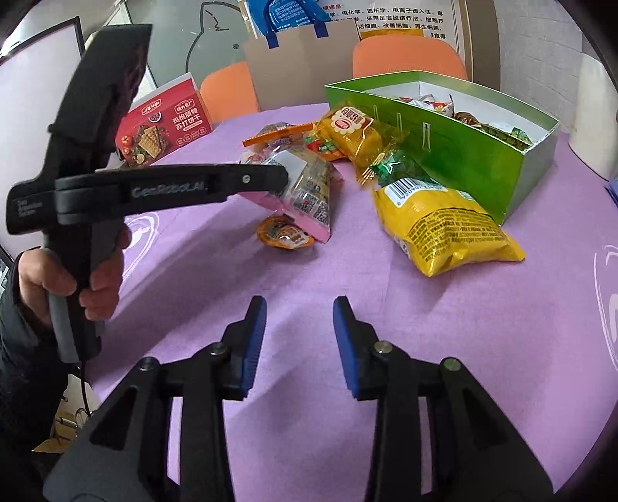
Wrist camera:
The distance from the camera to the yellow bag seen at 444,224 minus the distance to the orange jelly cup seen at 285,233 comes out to -6.4 cm.
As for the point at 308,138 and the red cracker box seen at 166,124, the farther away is the red cracker box seen at 166,124.
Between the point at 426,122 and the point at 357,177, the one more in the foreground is the point at 426,122.
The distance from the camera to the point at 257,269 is 17.9 cm.
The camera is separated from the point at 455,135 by 14.4 cm.
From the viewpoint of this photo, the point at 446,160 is 16.9 cm away.
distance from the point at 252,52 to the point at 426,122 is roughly 81.9 cm
